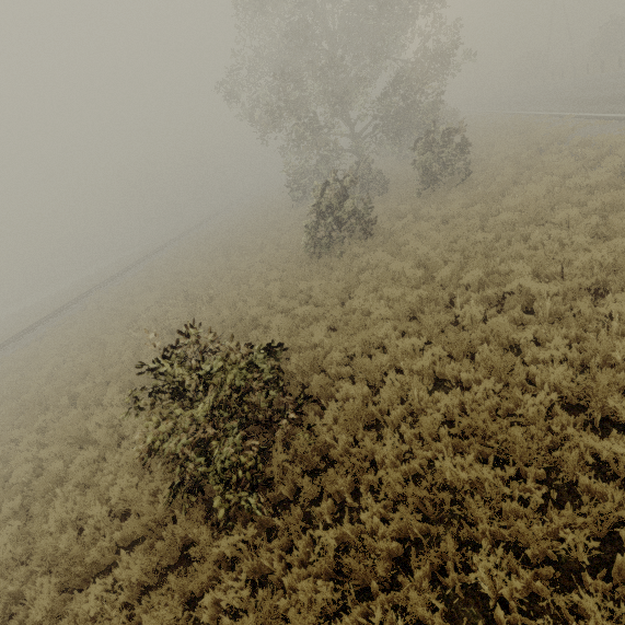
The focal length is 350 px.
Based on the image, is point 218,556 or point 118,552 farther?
point 118,552

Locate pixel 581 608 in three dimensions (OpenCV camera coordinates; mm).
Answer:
(2605, 2862, 3459)

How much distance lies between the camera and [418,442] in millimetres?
5895

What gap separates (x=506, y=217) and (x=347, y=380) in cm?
804

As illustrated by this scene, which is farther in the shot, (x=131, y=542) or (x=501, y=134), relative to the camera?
(x=501, y=134)

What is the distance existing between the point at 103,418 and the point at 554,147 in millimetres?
20912

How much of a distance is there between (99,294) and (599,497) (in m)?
32.3

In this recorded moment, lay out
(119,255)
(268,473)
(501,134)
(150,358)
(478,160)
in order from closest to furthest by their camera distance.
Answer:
1. (268,473)
2. (150,358)
3. (478,160)
4. (501,134)
5. (119,255)

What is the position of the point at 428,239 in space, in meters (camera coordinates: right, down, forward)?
(4.19, -2.66, 12.71)

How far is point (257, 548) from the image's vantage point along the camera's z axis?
16.9ft

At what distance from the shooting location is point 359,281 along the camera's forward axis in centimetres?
1141

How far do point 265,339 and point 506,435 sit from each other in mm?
6618

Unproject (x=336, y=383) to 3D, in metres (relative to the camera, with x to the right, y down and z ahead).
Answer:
(0.52, 1.55, 7.69)

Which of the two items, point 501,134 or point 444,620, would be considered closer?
point 444,620

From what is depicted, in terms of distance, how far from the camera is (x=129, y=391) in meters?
5.13

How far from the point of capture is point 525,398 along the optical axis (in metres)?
5.30

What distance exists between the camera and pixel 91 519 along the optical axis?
647 centimetres

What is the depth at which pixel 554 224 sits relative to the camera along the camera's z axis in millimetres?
10103

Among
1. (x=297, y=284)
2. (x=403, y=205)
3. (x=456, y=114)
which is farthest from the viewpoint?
(x=456, y=114)

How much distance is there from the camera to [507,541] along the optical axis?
4.26 metres

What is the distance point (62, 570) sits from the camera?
6183 mm

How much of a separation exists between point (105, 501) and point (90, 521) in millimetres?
1116
